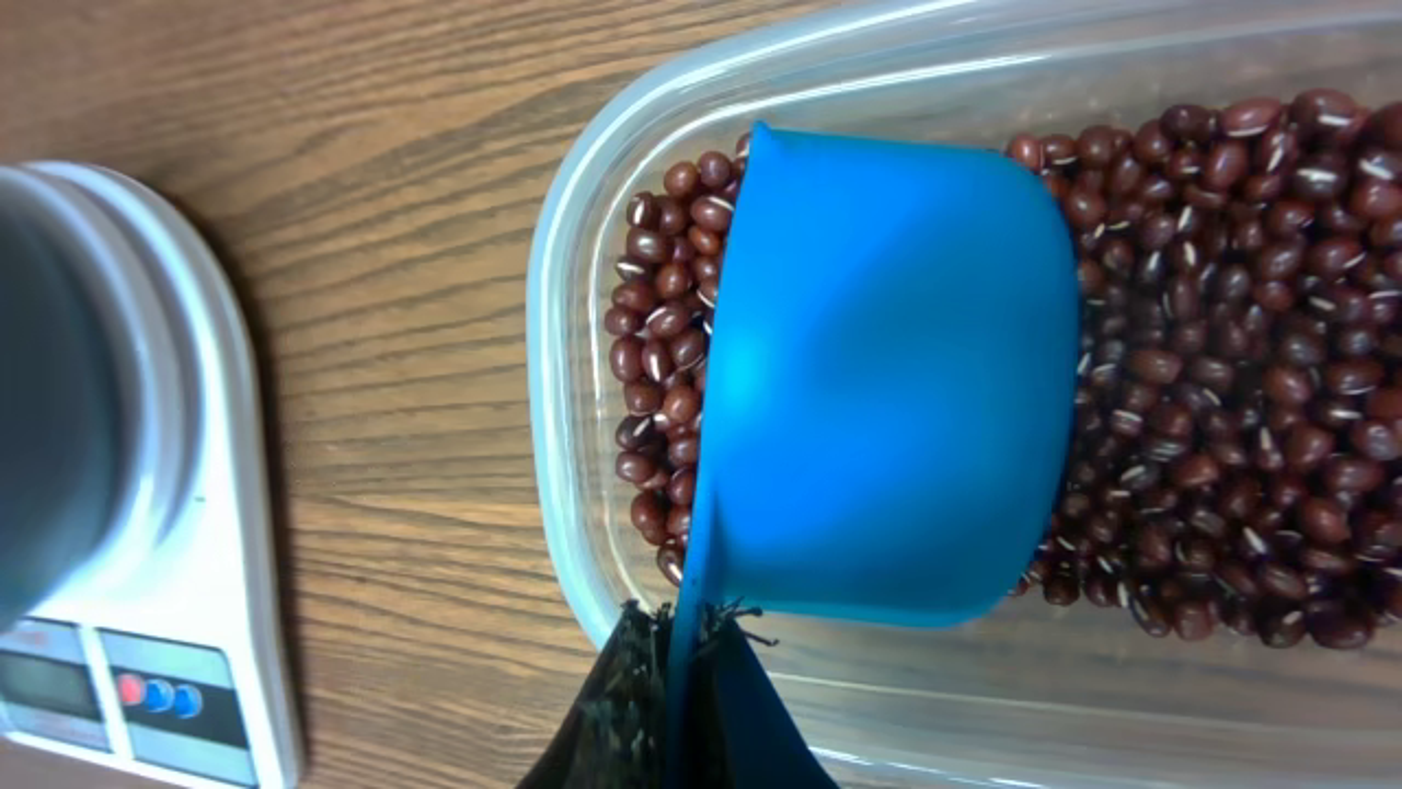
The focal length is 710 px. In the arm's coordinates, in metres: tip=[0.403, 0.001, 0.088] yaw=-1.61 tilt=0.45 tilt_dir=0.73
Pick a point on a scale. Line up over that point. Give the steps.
Scale: at (143, 660)
Going straight down, the gripper lands at: (812, 490)
Gap right in the image ≈ -0.230 m
Gap up in the image ≈ -0.078 m
Image right, in the arm's axes = (cos(yaw), sin(yaw)) = (cos(-1.61), sin(-1.61)) = (-0.039, -0.999)
Image up, in the arm's axes = (-sin(yaw), cos(yaw)) = (0.999, -0.039)
Move = gap right · image right + gap up · image up = -0.230 · (-0.039, -0.999) + (-0.078) · (0.999, -0.039) = (-0.069, 0.233) m
New position = tip + move = (0.403, 0.001) + (-0.069, 0.233) = (0.334, 0.234) m
Length of the move = √((-0.069)² + 0.233²) = 0.243 m
Lined up already (within 0.02 m)? 0.243 ≥ 0.02, so no
